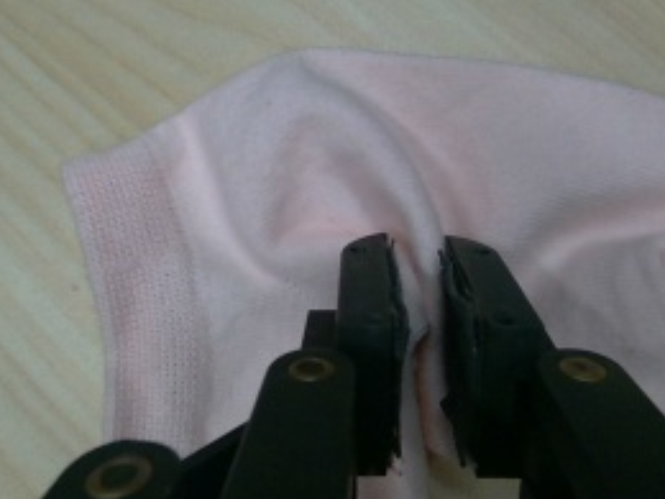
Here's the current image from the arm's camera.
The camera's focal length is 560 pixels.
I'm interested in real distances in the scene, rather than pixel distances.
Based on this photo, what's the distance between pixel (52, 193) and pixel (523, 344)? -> ~108 mm
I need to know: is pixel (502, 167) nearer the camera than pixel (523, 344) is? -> Nope
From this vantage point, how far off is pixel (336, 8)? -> ~126 mm
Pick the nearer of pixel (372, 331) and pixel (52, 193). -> Pixel (372, 331)
